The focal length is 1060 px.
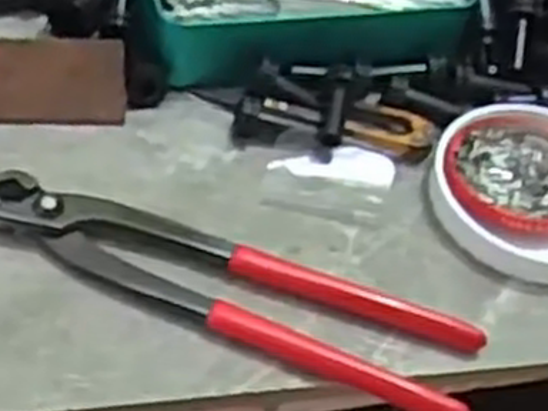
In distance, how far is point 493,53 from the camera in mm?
527

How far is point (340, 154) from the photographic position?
48.5 centimetres

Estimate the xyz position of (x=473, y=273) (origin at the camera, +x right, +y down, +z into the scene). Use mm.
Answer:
(82, 29, 451)

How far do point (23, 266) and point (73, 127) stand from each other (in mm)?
80

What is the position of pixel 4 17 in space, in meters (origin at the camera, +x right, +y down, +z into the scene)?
(-0.129, -0.090, 0.504)

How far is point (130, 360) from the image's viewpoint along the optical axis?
0.391 meters

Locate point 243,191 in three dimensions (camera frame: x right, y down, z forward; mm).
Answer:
(-14, -6, 459)

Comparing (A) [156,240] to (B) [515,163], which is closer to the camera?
(A) [156,240]

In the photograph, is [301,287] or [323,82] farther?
[323,82]

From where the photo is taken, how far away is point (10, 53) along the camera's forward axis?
1.497ft

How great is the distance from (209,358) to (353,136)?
13.5 centimetres

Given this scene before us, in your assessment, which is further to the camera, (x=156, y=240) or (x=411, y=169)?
(x=411, y=169)

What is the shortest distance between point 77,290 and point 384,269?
12.7 centimetres

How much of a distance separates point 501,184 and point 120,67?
175 mm

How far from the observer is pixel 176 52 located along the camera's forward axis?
0.480 metres

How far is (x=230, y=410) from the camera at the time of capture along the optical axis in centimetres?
40.2

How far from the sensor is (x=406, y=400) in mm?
400

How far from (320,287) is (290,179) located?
0.066 m

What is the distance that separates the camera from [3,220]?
16.13 inches

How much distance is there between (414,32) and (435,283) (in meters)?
0.135

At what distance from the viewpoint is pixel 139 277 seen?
41.4 centimetres
